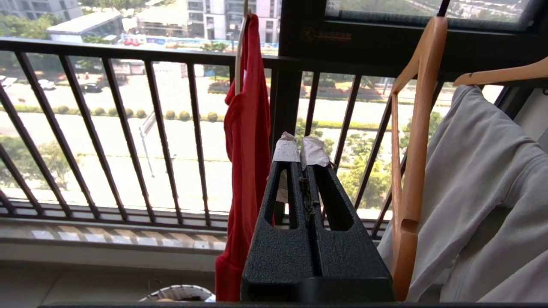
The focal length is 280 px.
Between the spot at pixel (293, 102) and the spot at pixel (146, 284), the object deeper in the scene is the spot at pixel (146, 284).
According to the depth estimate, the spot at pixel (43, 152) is four feet from the camera.
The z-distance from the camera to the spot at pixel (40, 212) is four feet.
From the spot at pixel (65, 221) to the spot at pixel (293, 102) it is four feet.
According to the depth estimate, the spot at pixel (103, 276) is five feet from the camera.
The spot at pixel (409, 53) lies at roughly three feet from the camera.
